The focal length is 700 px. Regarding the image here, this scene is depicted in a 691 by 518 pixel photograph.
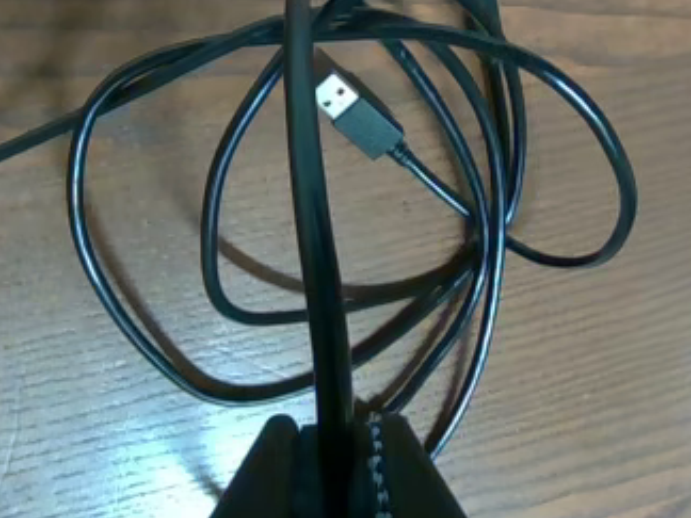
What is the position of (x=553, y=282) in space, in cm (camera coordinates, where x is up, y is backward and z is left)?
(-0.9, -26.9, -8.0)

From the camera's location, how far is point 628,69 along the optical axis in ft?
0.89

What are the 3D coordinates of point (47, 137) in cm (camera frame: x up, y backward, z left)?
(3.7, -20.9, 9.1)

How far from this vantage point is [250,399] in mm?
237

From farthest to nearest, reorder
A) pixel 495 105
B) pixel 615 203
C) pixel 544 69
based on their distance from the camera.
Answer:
pixel 615 203
pixel 495 105
pixel 544 69

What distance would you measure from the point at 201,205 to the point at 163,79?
0.04m

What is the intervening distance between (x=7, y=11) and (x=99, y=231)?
0.235 feet

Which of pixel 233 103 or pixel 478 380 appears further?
pixel 478 380

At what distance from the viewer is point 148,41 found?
0.707ft

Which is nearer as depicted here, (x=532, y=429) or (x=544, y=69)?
(x=544, y=69)

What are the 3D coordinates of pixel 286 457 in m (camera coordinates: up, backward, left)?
(-0.022, -0.081, 0.007)

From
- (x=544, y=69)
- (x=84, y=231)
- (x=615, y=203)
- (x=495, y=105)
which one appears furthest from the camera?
(x=615, y=203)

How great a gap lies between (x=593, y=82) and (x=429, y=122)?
0.236 feet

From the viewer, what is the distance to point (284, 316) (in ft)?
0.78

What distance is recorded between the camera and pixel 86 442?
0.22 metres

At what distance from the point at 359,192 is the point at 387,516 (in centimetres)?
17.7

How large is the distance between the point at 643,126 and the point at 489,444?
0.456ft

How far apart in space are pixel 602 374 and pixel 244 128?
17.1cm

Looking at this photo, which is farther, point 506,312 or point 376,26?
point 506,312

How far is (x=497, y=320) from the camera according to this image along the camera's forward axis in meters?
0.26

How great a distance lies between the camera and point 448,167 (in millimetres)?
251

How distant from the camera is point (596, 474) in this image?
28.3 centimetres

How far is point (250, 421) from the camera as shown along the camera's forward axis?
23.8cm
